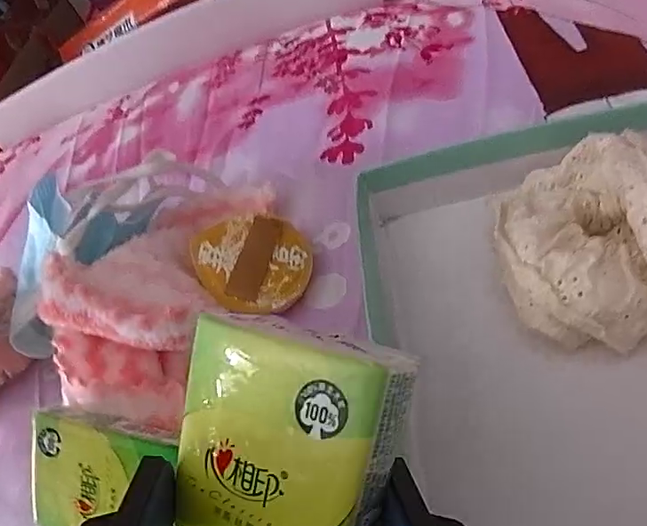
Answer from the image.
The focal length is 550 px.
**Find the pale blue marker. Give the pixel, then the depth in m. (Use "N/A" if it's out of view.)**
N/A

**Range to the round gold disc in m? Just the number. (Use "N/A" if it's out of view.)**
0.233

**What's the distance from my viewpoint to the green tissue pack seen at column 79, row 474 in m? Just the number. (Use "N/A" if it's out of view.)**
0.167

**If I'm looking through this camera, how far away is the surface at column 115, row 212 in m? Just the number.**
0.236

